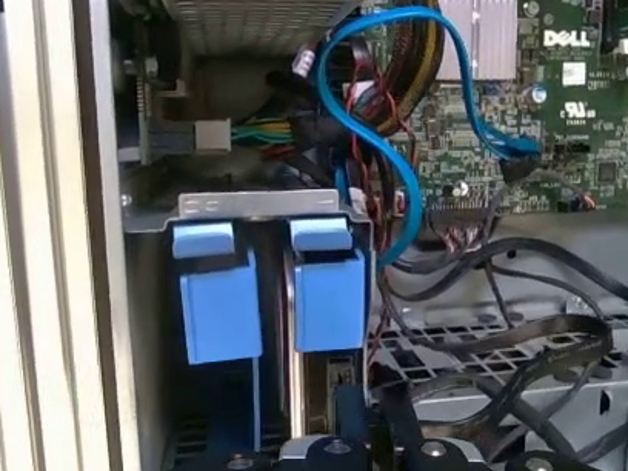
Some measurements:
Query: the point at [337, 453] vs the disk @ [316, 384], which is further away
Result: Depth comparison of the point at [337, 453] and the disk @ [316, 384]: the farther is the disk @ [316, 384].
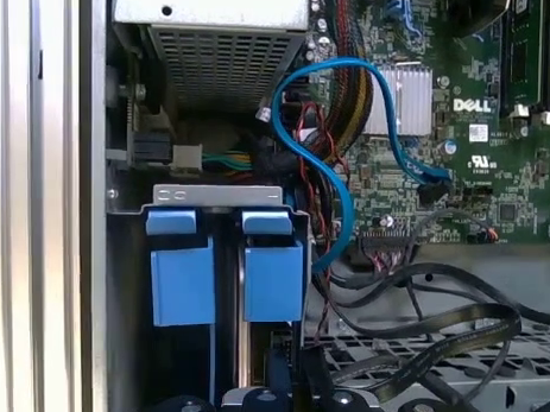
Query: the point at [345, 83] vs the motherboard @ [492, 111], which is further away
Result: Depth comparison of the point at [345, 83] and the motherboard @ [492, 111]: the farther is the motherboard @ [492, 111].
